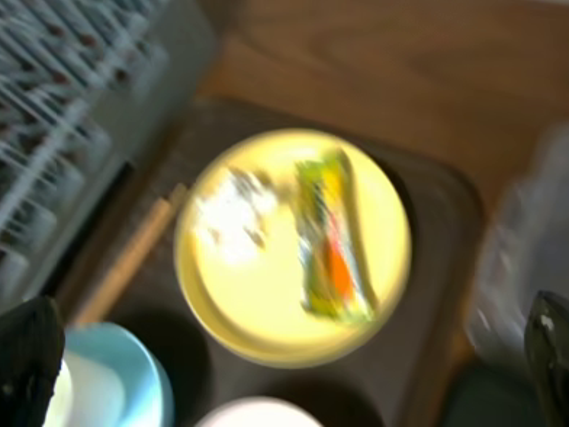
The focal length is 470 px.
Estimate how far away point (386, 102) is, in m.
0.431
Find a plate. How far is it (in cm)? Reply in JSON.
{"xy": [241, 295], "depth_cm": 37.7}
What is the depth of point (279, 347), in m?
0.354
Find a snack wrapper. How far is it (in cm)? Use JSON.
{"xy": [336, 298], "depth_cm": 35.5}
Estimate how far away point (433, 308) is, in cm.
34.5
